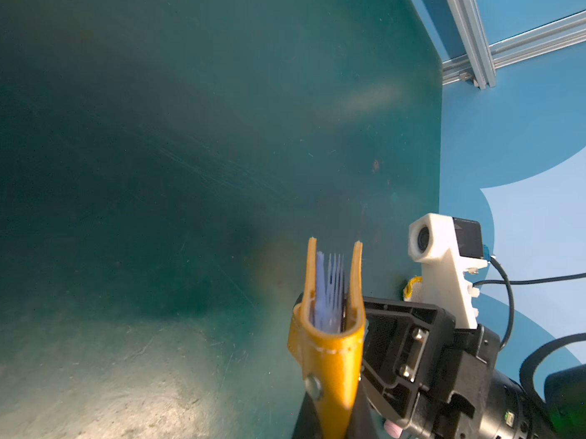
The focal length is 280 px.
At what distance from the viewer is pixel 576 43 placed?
1.604ft

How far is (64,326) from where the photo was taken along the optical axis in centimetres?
14.7

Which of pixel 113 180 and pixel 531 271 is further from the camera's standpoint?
pixel 531 271

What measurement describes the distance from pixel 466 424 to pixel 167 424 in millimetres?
173

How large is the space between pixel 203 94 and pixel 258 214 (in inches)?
3.41

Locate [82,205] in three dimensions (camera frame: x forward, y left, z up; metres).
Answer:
(0.155, 0.104, 0.006)

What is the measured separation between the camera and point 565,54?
499 millimetres

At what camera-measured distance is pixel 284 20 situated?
26.2cm

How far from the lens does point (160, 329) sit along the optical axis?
0.177 m

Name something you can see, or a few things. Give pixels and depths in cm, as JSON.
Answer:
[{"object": "card holder", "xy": [331, 351], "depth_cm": 6.9}]

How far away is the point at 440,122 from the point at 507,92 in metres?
0.145

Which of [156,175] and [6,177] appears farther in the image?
[156,175]

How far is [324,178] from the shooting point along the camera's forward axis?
0.295 metres

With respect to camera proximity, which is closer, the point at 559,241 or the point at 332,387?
the point at 332,387

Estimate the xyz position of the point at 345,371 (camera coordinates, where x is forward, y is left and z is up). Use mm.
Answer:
(70, -14, -38)

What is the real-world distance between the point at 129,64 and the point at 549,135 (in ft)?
2.248

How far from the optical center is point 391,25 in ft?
1.386

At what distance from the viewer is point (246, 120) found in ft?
0.747
